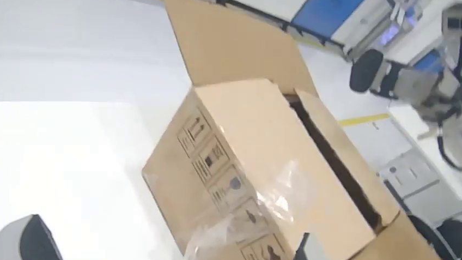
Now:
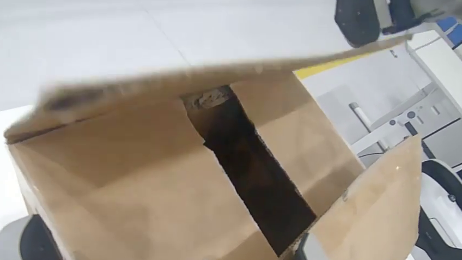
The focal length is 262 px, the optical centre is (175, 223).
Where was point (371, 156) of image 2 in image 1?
hidden
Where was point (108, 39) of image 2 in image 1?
[141, 85]
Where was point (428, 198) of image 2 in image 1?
hidden
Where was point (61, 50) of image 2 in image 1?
[103, 88]
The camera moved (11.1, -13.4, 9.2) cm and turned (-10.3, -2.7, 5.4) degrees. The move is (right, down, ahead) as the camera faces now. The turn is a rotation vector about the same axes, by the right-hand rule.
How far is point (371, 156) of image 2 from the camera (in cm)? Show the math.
Match in image 1: hidden, so can't triangulate
Depth ~ 178.4 cm
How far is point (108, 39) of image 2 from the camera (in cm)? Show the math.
Match in image 1: (141, 85)
Lens distortion: too large to triangulate
Depth ~ 122.0 cm
